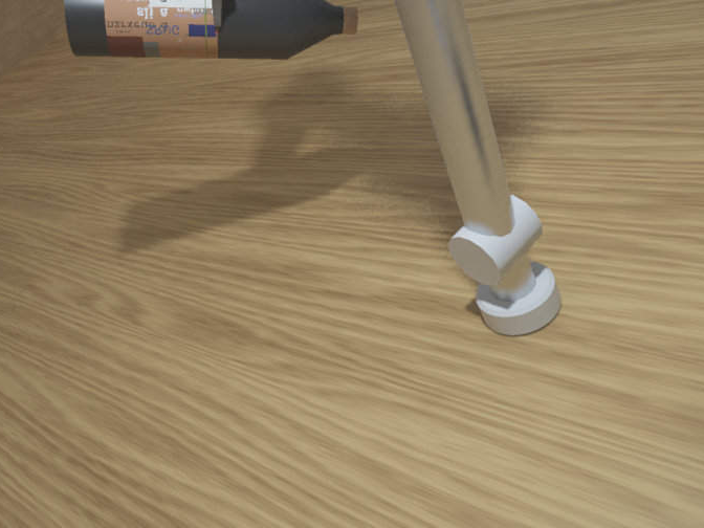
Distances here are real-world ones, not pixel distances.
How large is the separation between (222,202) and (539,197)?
1.878 ft

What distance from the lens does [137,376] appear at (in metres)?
0.98

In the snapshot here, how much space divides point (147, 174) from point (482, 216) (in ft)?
3.27

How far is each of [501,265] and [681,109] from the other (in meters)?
0.41

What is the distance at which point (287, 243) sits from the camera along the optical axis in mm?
1073

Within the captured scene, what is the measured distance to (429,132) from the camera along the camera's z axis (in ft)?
3.75

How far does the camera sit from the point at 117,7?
29.52 inches

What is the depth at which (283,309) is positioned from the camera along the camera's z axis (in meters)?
0.95

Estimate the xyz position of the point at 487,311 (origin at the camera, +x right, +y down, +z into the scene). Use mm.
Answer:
(138, 49, 753)

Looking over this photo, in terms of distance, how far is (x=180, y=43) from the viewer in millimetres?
779

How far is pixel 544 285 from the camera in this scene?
0.74 meters

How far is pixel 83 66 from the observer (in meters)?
2.47

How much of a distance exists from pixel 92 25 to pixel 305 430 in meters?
0.48

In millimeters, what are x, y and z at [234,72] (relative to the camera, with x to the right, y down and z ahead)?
(-283, -459, 1751)

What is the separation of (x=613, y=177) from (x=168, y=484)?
0.62 metres

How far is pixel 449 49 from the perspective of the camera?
564 millimetres

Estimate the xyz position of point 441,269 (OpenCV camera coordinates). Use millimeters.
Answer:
(107, 7, 884)
